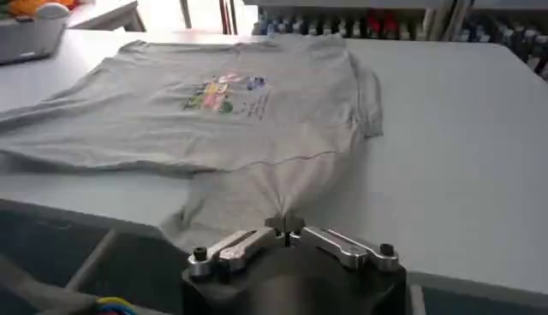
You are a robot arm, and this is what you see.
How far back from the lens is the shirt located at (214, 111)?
Roughly 46.4 cm.
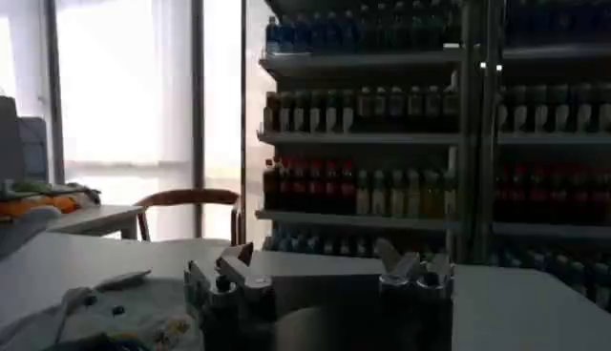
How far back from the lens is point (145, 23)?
Roughly 218.5 cm.
